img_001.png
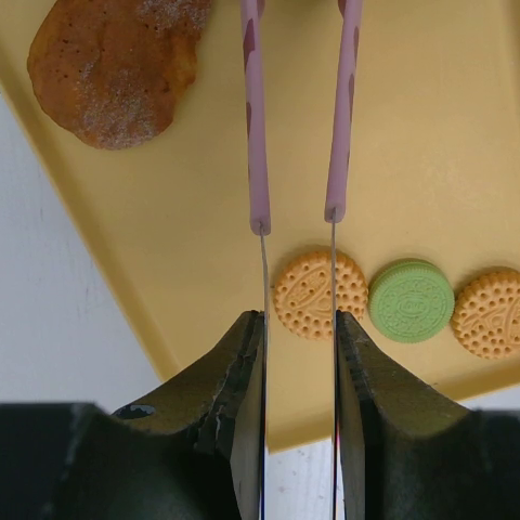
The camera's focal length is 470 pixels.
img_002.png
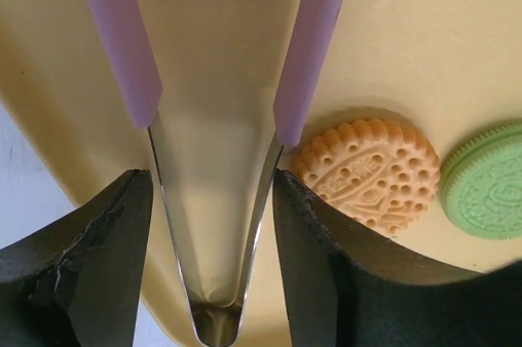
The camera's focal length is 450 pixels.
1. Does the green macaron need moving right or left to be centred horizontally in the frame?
left
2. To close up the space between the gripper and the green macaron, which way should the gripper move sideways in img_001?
right
